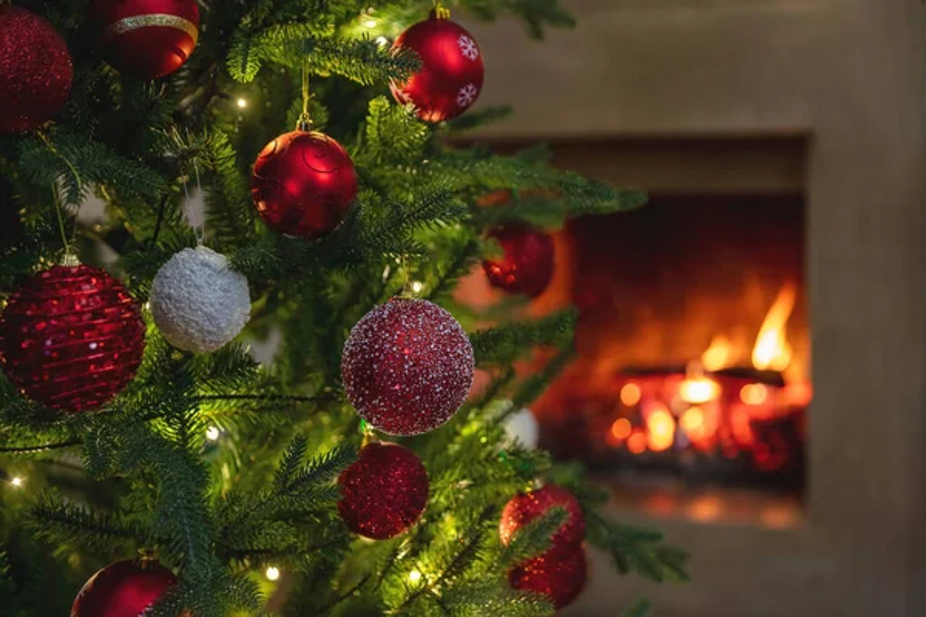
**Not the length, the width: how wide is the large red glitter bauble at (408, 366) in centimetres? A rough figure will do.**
8 centimeters.

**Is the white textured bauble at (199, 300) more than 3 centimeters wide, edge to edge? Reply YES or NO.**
YES.

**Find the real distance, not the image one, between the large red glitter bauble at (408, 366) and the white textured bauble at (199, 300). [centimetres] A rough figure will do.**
13 centimeters.

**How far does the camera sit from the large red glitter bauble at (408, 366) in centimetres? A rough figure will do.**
87 centimeters.

